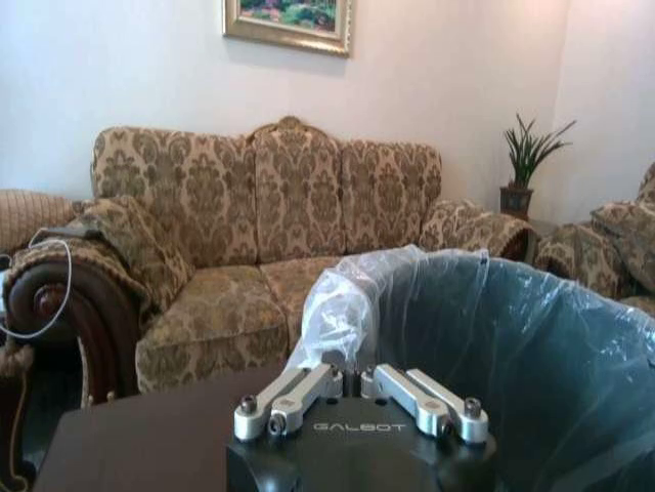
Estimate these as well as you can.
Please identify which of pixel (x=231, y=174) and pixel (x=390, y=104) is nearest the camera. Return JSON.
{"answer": "pixel (x=231, y=174)"}
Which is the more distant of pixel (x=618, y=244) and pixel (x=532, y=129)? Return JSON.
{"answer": "pixel (x=532, y=129)"}
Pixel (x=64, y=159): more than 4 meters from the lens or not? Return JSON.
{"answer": false}
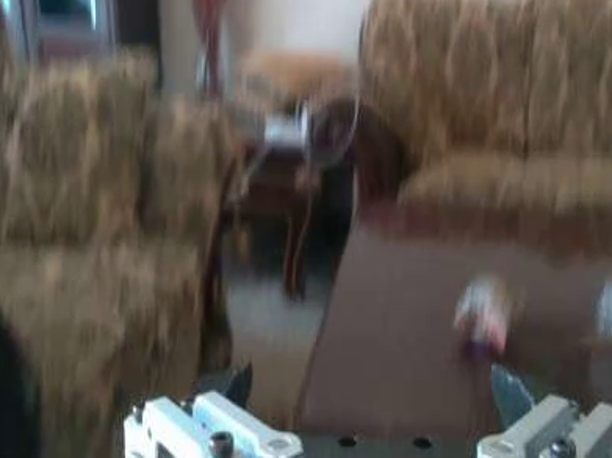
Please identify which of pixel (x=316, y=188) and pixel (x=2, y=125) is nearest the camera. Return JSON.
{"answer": "pixel (x=2, y=125)"}
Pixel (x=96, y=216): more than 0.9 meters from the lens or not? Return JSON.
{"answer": true}
